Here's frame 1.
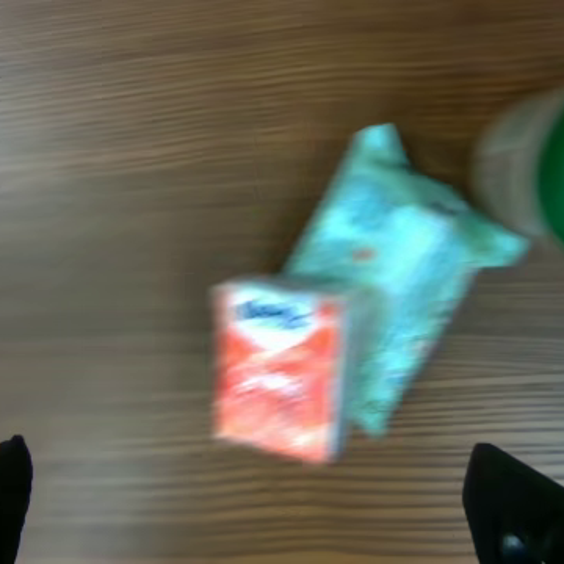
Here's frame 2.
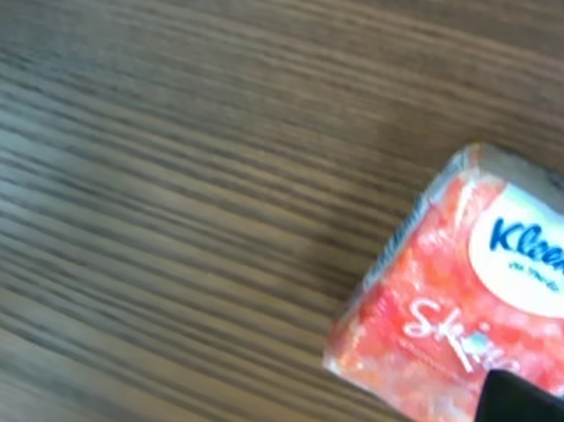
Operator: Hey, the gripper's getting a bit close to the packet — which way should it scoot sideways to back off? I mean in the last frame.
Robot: left
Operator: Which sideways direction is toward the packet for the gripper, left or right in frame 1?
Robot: right
